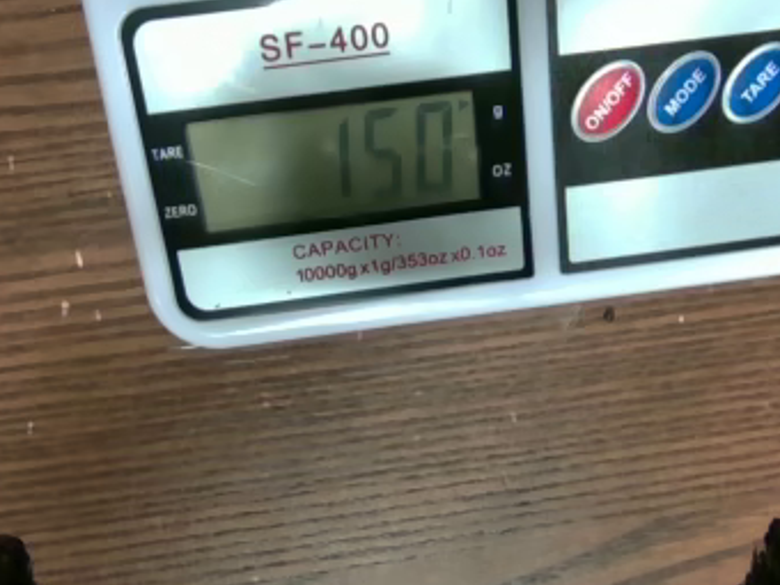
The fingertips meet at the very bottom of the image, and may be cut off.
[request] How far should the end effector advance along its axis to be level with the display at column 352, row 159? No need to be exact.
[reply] Approximately 0.06 metres
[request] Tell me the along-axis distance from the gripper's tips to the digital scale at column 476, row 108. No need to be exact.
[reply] Approximately 0.07 metres
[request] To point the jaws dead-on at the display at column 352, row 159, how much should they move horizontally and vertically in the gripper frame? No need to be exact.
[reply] 0.01 metres to the left; 0.04 metres up
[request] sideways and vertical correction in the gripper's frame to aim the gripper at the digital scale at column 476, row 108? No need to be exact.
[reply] 0.01 metres to the right; 0.05 metres up
